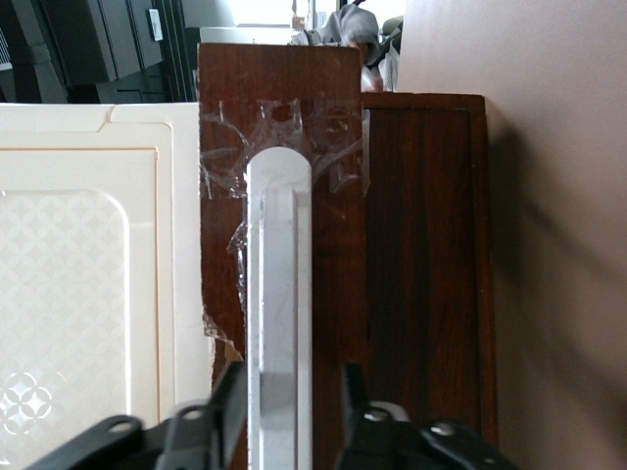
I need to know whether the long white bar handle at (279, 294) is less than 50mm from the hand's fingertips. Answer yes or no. yes
